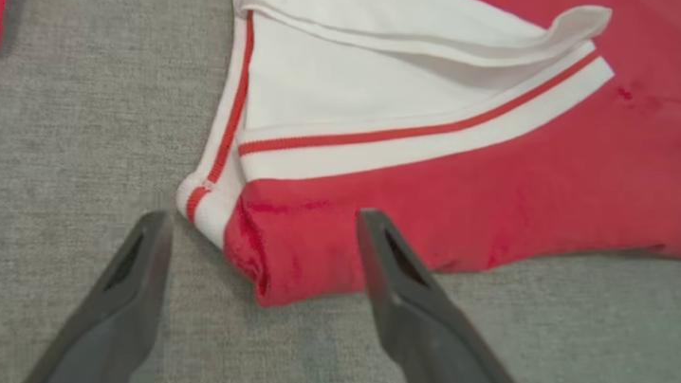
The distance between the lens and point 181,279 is 5.0 inches.
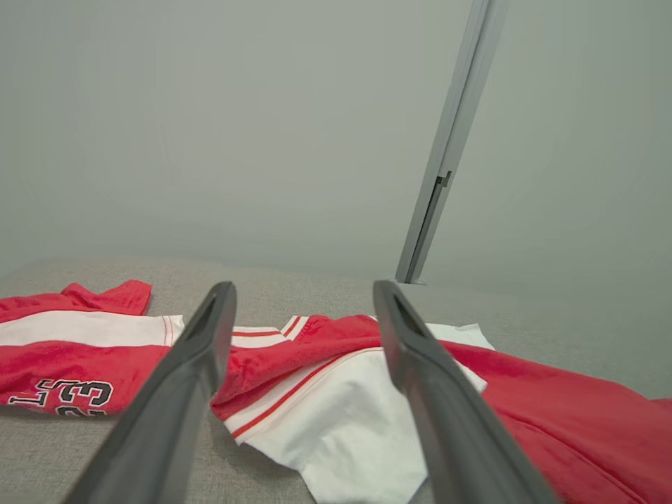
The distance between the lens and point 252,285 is 16.7 inches.
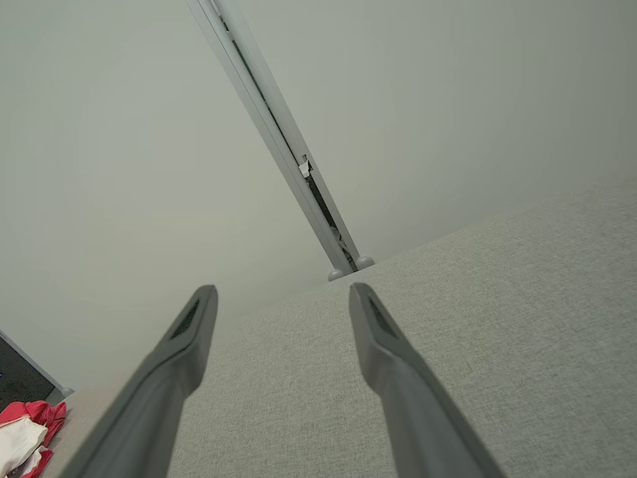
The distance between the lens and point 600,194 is 14.7 inches.
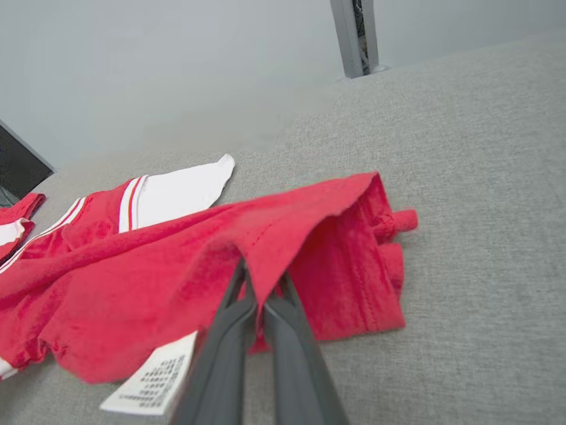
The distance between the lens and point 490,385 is 4.6 inches.
